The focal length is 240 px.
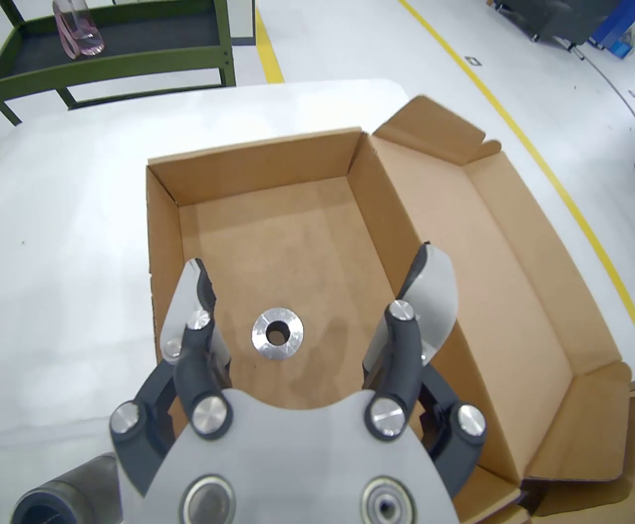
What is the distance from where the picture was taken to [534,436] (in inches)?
6.04

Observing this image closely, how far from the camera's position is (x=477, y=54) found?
5.180 ft

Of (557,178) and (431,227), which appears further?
(557,178)

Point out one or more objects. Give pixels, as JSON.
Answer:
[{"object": "metal ring", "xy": [278, 334]}]

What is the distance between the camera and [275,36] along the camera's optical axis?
1394mm

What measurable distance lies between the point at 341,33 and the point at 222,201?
1.85 meters

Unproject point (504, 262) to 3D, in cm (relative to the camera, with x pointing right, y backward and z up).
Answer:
(22.8, -26.5, -1.4)

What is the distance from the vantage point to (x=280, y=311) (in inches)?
7.07

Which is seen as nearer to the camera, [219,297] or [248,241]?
[219,297]

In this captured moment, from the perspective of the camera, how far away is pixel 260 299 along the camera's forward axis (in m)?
0.23

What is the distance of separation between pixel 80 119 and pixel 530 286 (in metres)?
0.62

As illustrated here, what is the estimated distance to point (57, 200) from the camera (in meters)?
0.26

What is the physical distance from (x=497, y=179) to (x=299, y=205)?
285 mm

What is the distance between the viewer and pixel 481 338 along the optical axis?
0.17m

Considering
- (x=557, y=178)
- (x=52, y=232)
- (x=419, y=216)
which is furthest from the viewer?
(x=557, y=178)

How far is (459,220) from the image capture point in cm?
24.7

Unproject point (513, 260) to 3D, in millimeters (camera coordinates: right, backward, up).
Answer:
(254, -281, -13)

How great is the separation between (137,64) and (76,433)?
0.81 m
